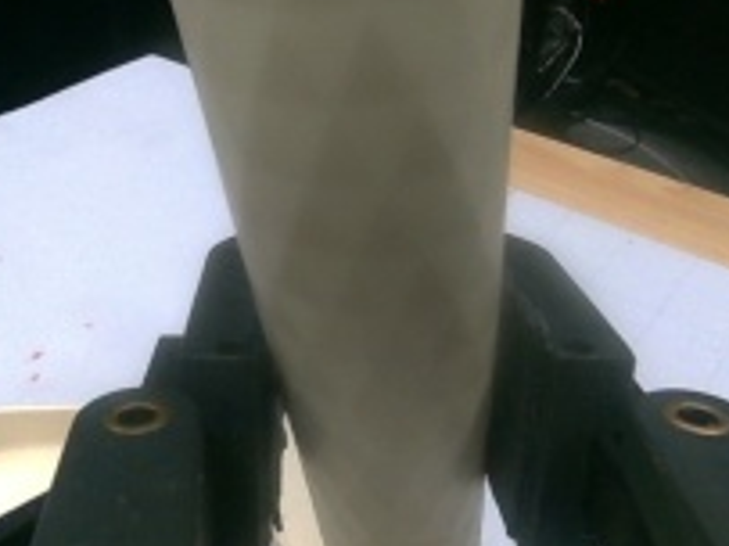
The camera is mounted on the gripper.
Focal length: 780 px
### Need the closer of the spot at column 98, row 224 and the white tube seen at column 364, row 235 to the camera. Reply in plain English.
Should be the white tube seen at column 364, row 235.

